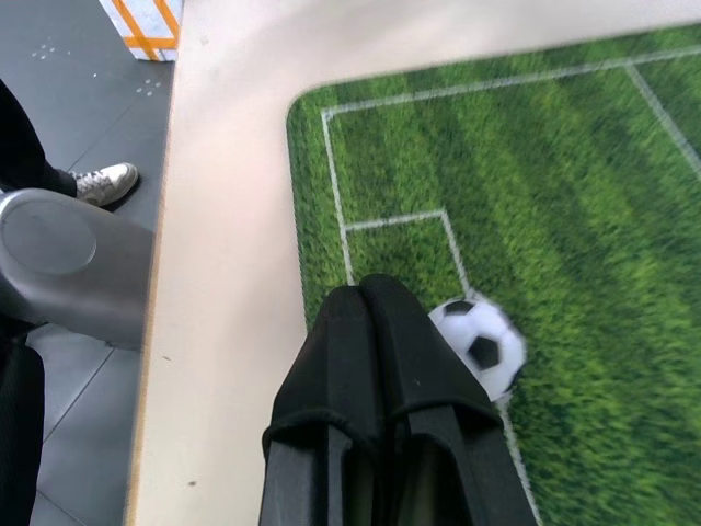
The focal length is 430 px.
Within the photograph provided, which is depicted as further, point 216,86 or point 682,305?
point 216,86

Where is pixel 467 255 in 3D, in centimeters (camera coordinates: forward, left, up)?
(11.8, -3.4, 0.2)

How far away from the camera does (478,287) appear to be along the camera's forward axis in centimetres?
11.4

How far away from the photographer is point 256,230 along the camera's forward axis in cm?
13.6

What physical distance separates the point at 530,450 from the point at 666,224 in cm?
7.3

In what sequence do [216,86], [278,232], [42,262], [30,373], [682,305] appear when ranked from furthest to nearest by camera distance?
[30,373]
[42,262]
[216,86]
[278,232]
[682,305]

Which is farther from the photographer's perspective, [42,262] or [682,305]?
[42,262]

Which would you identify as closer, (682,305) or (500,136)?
(682,305)

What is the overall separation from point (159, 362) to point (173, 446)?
0.03 m

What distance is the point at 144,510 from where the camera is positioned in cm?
10.5

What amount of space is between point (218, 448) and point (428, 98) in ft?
0.41

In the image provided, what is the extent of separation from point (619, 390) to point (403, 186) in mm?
76

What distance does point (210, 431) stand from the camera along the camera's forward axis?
111 mm

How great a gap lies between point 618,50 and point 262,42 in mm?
136

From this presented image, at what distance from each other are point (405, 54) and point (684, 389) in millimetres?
139

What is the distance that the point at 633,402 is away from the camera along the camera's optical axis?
97 millimetres

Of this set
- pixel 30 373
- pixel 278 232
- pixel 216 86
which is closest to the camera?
pixel 278 232

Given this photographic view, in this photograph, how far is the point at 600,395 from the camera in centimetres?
9.8

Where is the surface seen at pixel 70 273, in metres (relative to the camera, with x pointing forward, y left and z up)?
(0.292, 0.186, -0.007)

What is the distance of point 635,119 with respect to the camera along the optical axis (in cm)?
13.4

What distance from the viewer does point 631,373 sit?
0.10 m

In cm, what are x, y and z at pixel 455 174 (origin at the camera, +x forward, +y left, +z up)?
(13.1, -3.4, 2.7)

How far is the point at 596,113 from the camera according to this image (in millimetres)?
137
